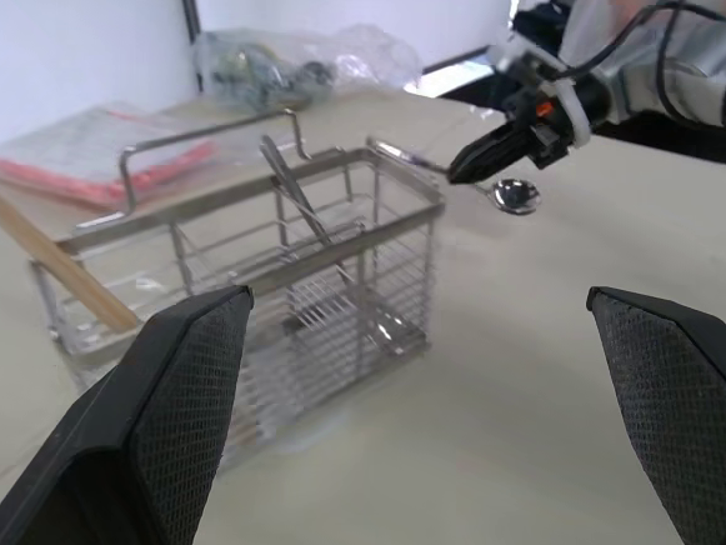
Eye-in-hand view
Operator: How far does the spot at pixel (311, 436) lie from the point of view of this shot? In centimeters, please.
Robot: 32
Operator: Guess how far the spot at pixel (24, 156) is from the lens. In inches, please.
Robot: 23
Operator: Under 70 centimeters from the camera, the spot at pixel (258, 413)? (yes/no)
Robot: yes
